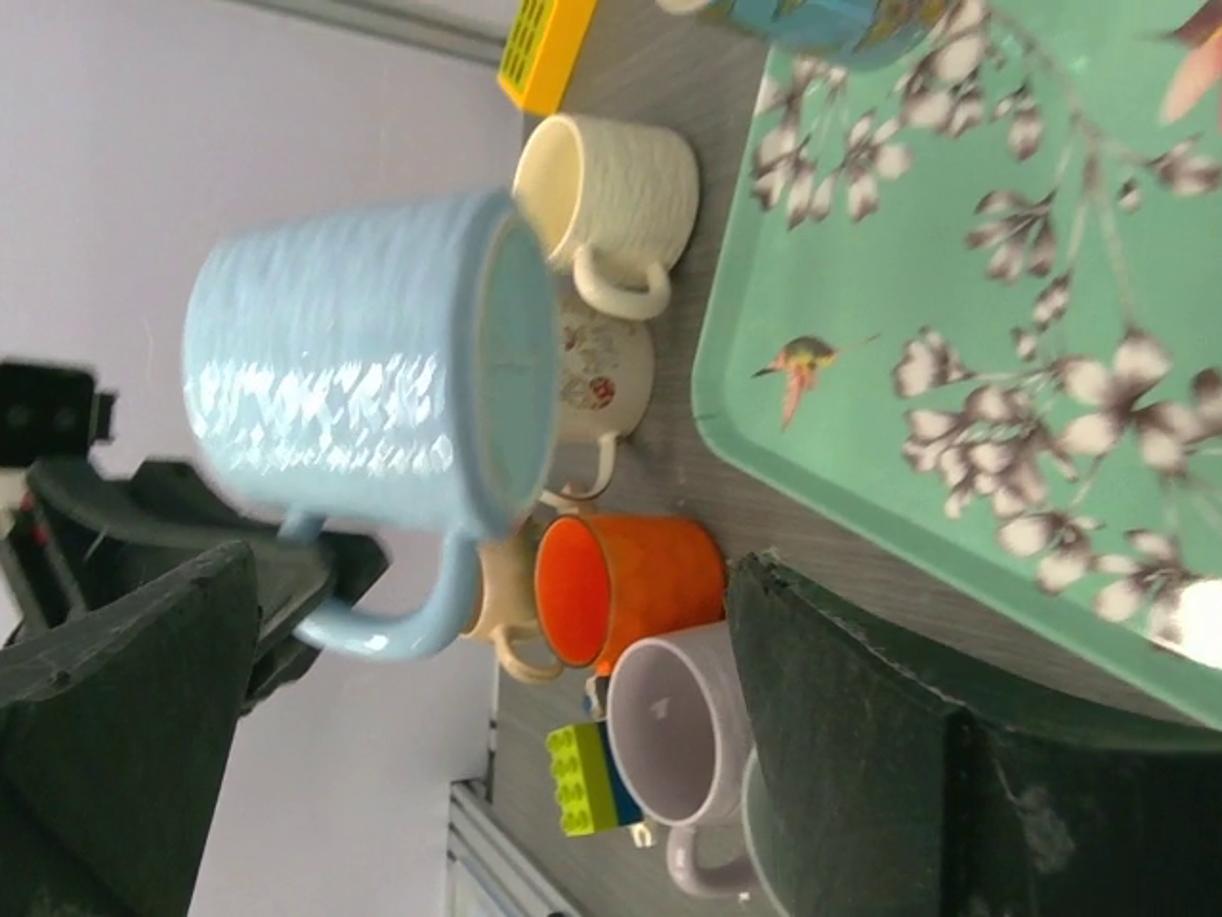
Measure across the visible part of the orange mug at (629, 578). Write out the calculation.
Real size ≈ 7.6 cm
Endpoints: (626, 647), (633, 516)
Size in pixels = √((633 - 626)² + (647 - 516)²) = 131 px
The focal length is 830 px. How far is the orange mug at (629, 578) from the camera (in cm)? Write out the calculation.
Distance = focal length × real size / size in pixels = 830 × 7.6 / 131 = 48.2 cm
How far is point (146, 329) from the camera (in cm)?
67.7
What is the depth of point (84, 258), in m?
0.652
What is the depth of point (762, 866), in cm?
34.2
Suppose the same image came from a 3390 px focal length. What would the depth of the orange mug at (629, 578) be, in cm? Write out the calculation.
Distance = focal length × real size / size in pixels = 3390 × 7.6 / 131 = 196.7 cm
